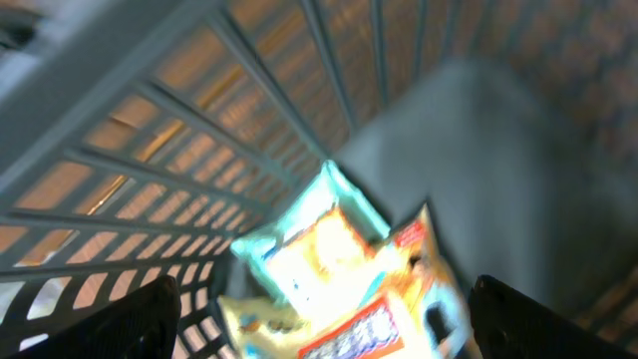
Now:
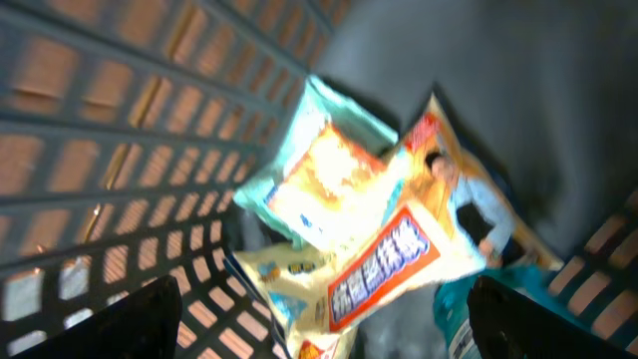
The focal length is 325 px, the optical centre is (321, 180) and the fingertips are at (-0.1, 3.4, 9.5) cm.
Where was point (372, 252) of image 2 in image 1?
[347, 329]
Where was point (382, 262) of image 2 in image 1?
[355, 341]
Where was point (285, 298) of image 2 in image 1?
[259, 352]
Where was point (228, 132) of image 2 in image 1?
[241, 186]
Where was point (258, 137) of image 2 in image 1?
[262, 195]
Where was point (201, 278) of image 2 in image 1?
[184, 313]
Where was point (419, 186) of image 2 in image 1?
[399, 281]
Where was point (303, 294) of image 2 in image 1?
[275, 352]
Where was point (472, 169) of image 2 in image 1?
[444, 277]
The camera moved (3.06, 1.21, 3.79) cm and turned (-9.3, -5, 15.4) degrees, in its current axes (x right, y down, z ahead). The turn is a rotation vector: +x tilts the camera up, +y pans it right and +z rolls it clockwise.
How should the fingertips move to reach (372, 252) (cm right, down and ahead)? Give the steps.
Match in image 1: (347, 329)
Lens distortion: small
Without the rotation = (347, 329) rotated by (9.3, 5, -15.4) degrees = (404, 256)
Shift in x = 404 - 372 = 32 px
Pixels from centre = 404 - 321 = 83 px
Depth = (focal length × move right - pixels from centre × move ahead) / shift = (325 × 3.06 - 83 × 3.79) / 32 = (994.5 - 314.57) / 32 = 679.93 / 32 = 21.2 cm
Right of the camera = (x - centre x) × depth / focal length = (372 - 321) × 21.2 / 325 = 3.3 cm
Down from the camera = (y - centre y) × depth / focal length = (252 - 180) × 21.2 / 325 = 4.7 cm
Offset = (right, down, depth) - fingertips = (3.3, 4.7, 21.2) - (-0.1, 3.4, 9.5) = (3.4, 1.3, 11.7) cm
Between the fingers? no
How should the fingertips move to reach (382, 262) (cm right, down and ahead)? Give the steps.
Match in image 1: (355, 341)
Lens distortion: small
Without the rotation = (355, 341) rotated by (9.3, 5, -15.4) degrees = (414, 265)
Shift in x = 414 - 382 = 32 px
Pixels from centre = 414 - 321 = 93 px
Depth = (focal length × move right - pixels from centre × move ahead) / shift = (325 × 3.06 - 93 × 3.79) / 32 = (994.5 - 352.47) / 32 = 642.03 / 32 = 20.1 cm
Right of the camera = (x - centre x) × depth / focal length = (382 - 321) × 20.1 / 325 = 3.8 cm
Down from the camera = (y - centre y) × depth / focal length = (262 - 180) × 20.1 / 325 = 5.1 cm
Offset = (right, down, depth) - fingertips = (3.8, 5.1, 20.1) - (-0.1, 3.4, 9.5) = (3.9, 1.7, 10.6) cm
Between the fingers? no
